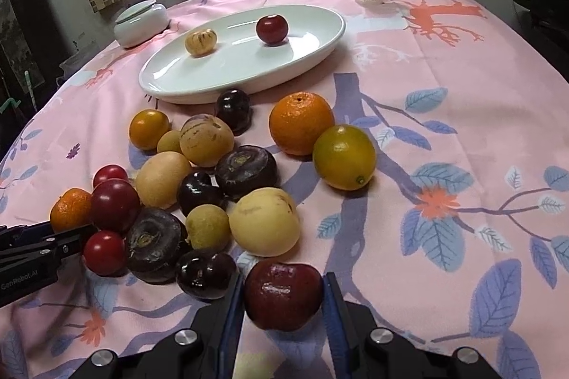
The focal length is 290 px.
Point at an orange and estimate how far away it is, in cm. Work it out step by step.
Location: (303, 116)
Opposite edges: (278, 147), (319, 95)
Size in the image = √((319 − 278)² + (147 − 95)²) = 66 px
Real size ≈ 4.6 cm
Distance from the camera = focal length × real size / size in the image = 290 × 4.6 / 66 = 20.2 cm
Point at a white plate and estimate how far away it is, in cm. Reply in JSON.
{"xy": [242, 62], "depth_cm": 31.2}
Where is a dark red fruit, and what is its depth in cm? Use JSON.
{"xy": [103, 250], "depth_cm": 16.1}
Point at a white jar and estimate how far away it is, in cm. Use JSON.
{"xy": [142, 20], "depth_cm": 48.9}
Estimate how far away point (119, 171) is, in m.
0.210
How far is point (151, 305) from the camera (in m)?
0.156
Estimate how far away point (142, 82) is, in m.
0.283
